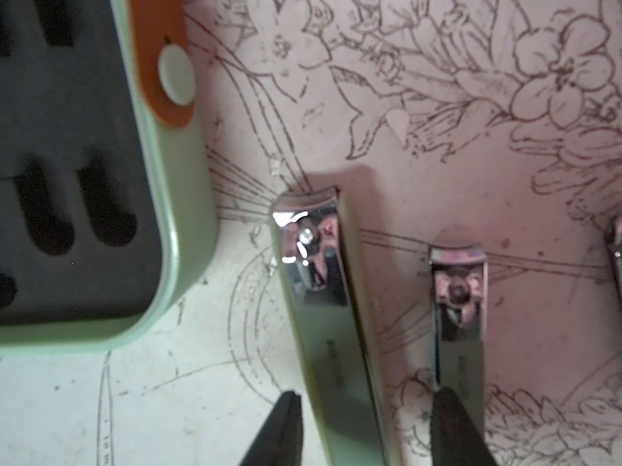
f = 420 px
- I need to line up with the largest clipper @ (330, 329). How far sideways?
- Left 0.9 cm.
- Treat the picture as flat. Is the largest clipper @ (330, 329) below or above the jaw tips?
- Above.
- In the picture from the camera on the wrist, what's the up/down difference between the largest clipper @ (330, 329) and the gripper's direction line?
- Up 1.7 cm.
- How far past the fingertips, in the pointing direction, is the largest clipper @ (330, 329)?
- 0.8 cm.
